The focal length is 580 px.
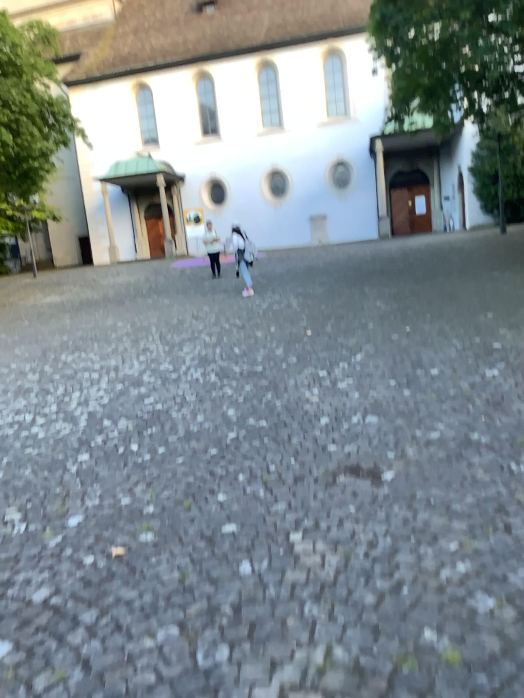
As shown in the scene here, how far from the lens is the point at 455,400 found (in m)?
4.51

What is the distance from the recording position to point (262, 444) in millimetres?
4137

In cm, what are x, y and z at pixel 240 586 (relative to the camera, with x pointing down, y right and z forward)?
(101, -9, 238)

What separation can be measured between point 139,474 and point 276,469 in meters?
0.92

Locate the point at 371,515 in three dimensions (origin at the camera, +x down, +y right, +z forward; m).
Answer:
(0.88, 0.56, 2.90)

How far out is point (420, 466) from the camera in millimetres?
3453

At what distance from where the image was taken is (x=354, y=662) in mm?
1854

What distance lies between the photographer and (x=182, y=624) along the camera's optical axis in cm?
216

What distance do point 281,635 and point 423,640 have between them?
0.48m

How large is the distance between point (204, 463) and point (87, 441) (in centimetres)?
130

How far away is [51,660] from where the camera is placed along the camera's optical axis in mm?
2041

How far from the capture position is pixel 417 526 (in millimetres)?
2730

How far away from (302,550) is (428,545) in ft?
1.82

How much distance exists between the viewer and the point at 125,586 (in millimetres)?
2465

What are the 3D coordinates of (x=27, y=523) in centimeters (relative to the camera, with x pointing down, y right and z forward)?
(103, -132, 327)

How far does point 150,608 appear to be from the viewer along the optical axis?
229 centimetres
